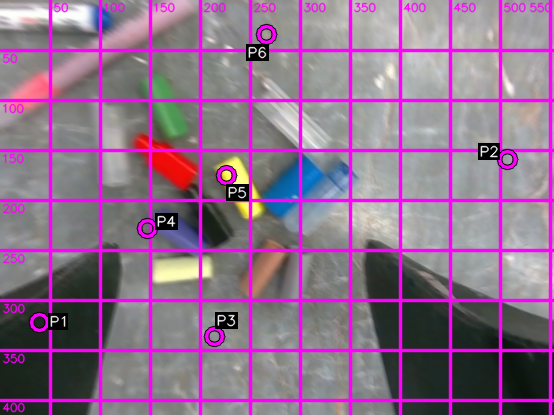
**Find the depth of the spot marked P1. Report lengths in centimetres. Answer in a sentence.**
The camera depth at the spot marked P1 is 8.7 centimeters.

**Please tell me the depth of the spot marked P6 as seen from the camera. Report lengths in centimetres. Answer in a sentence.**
The distance from the camera to the spot marked P6 is 19.8 centimeters.

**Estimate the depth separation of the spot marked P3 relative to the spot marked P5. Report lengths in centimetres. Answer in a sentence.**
The depth of the spot marked P3 minus the depth of the spot marked P5 comes out to 3.2 centimeters.

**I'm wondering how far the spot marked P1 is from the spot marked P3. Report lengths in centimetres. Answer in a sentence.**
Measured point to point, the spot marked P3 and the spot marked P1 are 15.9 centimeters apart.

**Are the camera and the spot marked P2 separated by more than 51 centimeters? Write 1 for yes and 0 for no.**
0

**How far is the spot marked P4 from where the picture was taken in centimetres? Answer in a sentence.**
The estimated depth of the spot marked P4 from the camera is 21.9 centimeters.

